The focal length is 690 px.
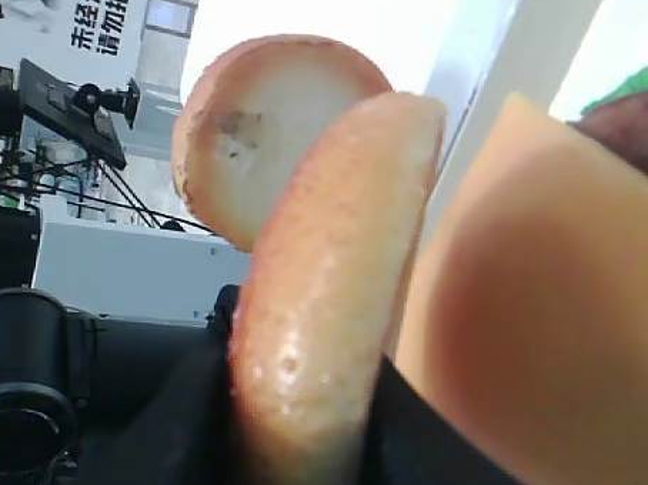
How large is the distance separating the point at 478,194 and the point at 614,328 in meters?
0.05

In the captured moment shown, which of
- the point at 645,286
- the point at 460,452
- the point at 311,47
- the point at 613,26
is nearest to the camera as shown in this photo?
the point at 460,452

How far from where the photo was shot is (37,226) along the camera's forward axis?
91.2cm

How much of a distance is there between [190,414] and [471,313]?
9.7cm

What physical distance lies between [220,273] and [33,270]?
0.815 feet

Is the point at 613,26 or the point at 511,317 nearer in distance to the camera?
the point at 511,317

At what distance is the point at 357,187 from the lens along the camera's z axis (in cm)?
10.3

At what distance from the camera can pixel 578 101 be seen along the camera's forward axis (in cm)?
22.7

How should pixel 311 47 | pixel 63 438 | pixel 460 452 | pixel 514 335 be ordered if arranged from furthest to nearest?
pixel 63 438 > pixel 311 47 > pixel 514 335 > pixel 460 452

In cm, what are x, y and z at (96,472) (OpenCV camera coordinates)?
(-2.6, 2.6, 7.8)

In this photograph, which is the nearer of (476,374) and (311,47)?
(476,374)

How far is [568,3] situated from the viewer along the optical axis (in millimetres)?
221

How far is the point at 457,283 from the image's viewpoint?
179 millimetres

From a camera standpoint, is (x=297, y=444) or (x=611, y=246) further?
(x=611, y=246)

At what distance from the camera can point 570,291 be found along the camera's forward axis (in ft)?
0.49

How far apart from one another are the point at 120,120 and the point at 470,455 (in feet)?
4.00

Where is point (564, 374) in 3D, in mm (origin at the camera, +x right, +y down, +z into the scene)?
(50, 27, 148)

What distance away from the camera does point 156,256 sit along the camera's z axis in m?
0.94

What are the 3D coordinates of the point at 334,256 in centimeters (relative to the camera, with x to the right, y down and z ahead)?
(0.1, 0.2, 9.8)

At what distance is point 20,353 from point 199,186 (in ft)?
0.59

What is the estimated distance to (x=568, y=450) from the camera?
0.14 m

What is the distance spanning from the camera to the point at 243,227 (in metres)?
0.29

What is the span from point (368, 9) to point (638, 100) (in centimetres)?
23.0
